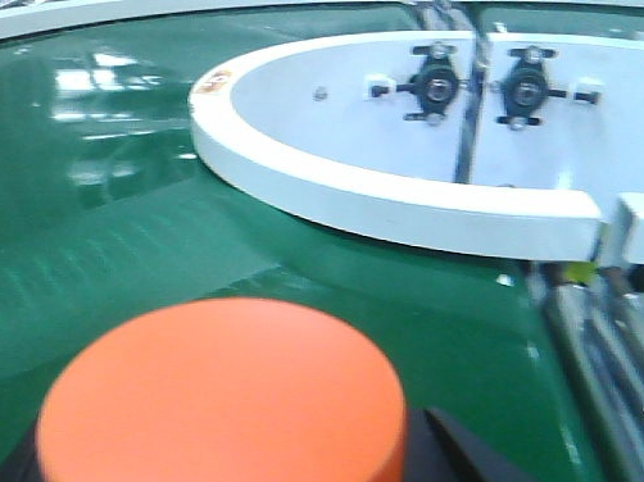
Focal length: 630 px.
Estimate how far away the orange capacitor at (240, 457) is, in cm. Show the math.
Actual size: about 4.2 cm
Endpoints: (40, 457), (400, 457)
Apparent size = 400 - 40 = 360 px
Distance = focal length * actual size / apparent size = 630 * 4.2 / 360 = 7.3 cm
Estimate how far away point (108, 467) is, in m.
0.074
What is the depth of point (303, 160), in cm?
46.7
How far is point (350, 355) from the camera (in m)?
0.088
